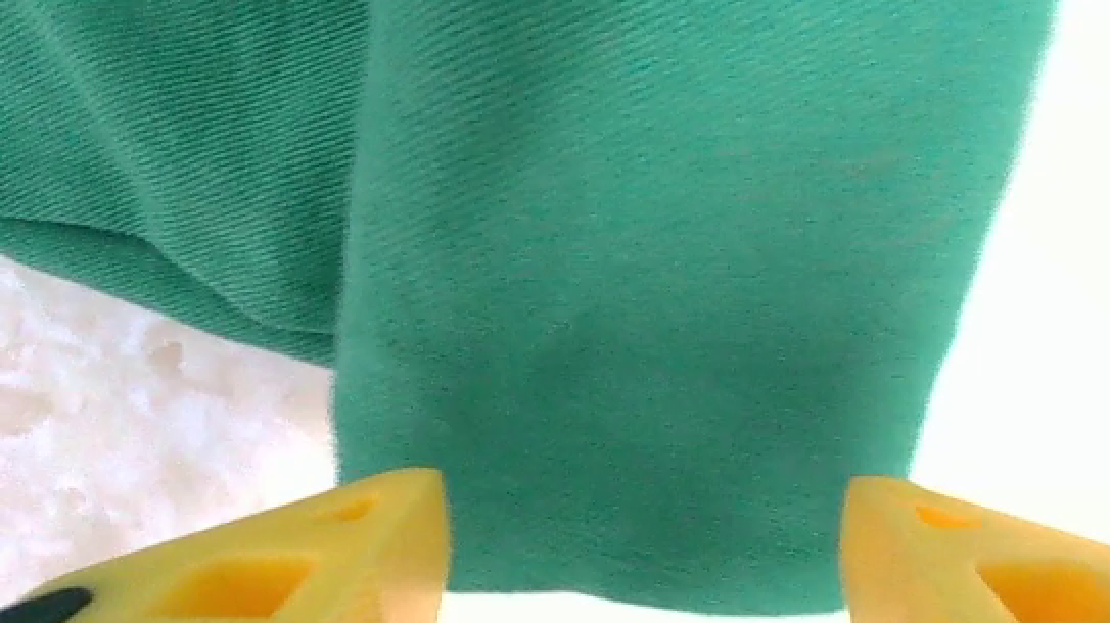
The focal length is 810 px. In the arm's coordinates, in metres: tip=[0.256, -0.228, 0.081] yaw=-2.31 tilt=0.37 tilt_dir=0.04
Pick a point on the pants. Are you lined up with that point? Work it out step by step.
Pants: pixel (677, 170)
Going straight down, the gripper lands at: (701, 405)
Gap right in the picture ≈ -0.003 m
Gap up in the picture ≈ 0.036 m
Picture right, in the arm's axes = (cos(yaw), sin(yaw)) = (cos(-2.31), sin(-2.31)) = (-0.674, -0.739)
Picture up, in the arm's axes = (-sin(yaw), cos(yaw)) = (0.739, -0.674)
Move = gap right × picture right + gap up × picture up = -0.003 × (-0.674, -0.739) + 0.036 × (0.739, -0.674) = (0.029, -0.022) m
Target = tip + move = (0.256, -0.228) + (0.029, -0.022) = (0.285, -0.250) m
Length of the move = √(0.029² + (-0.022)²) = 0.036 m
Lined up (within 0.02 m)? 0.036 ≥ 0.02, so no
